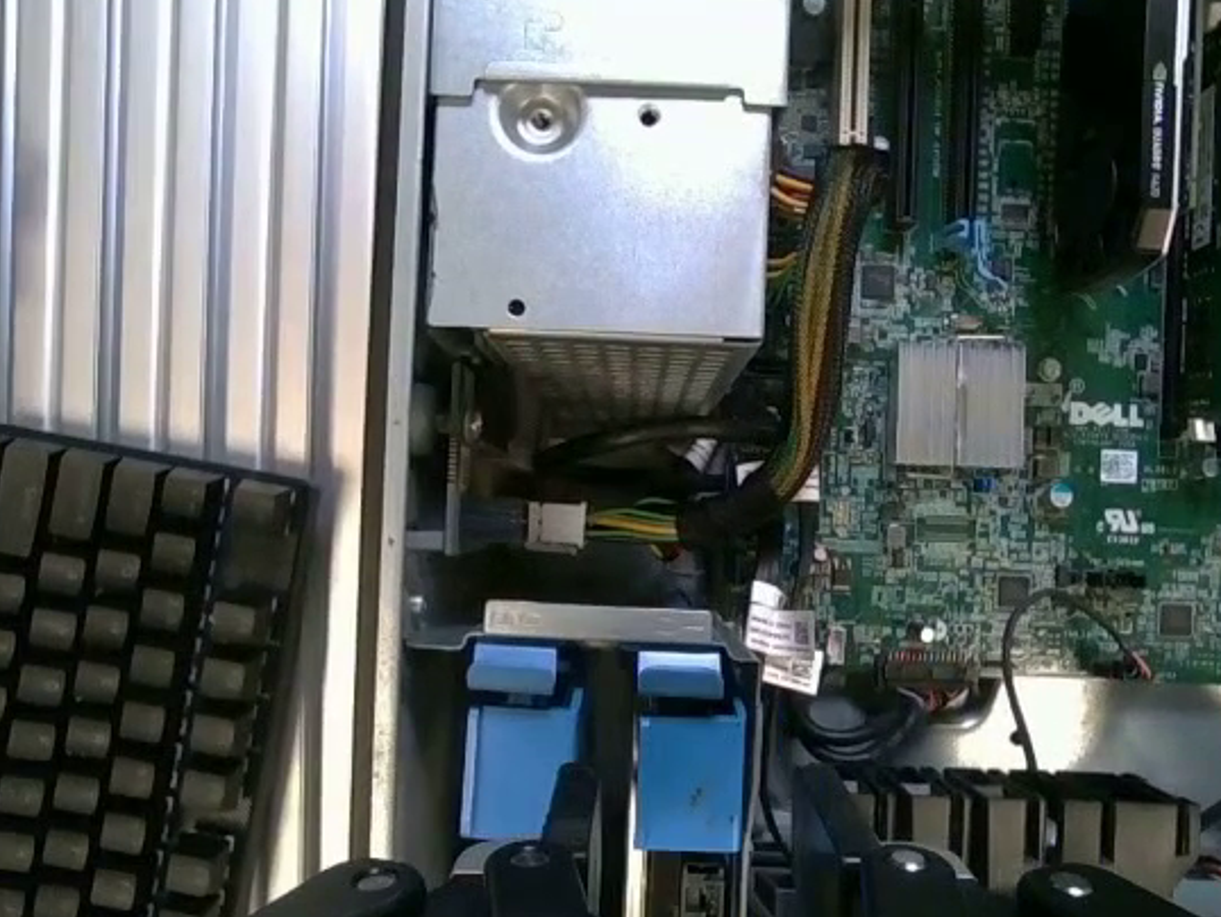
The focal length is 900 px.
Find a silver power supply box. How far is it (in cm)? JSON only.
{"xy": [611, 91], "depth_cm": 16.5}
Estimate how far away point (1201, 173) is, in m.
0.299
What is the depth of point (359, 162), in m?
0.336
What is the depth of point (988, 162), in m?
0.313
